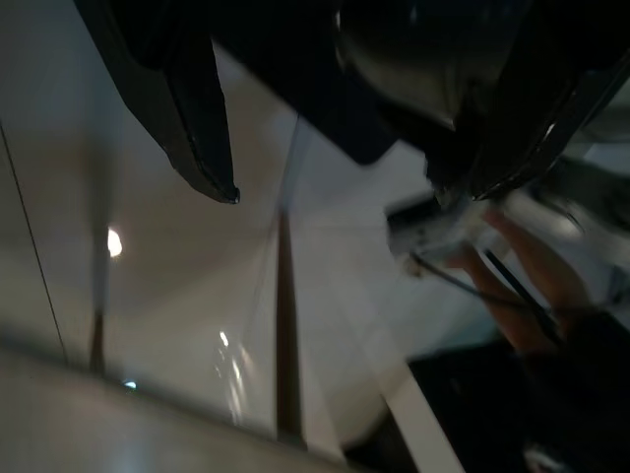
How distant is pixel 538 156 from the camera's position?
0.09 metres

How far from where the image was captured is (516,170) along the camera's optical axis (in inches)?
3.62

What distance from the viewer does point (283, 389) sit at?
70.4 centimetres

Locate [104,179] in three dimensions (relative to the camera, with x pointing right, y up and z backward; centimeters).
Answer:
(-50.1, 14.9, -92.0)

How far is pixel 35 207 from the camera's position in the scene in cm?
91.6

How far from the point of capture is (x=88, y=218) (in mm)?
976

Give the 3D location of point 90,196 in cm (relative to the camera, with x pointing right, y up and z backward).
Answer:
(-54.7, 11.2, -93.8)

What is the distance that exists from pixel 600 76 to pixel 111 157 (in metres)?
0.99

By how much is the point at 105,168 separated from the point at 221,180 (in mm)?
940

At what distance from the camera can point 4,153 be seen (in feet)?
2.73

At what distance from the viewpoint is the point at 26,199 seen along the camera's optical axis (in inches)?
35.39

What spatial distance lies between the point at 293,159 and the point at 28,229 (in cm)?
67.8

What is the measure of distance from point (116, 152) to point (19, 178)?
22.2 centimetres

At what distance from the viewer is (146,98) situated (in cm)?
7.2

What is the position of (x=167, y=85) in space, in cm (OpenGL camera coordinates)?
(-2.6, 2.7, -6.7)

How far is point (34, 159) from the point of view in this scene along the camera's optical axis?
2.800 ft

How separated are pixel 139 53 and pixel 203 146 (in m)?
0.02

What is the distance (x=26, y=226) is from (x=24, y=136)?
0.763ft
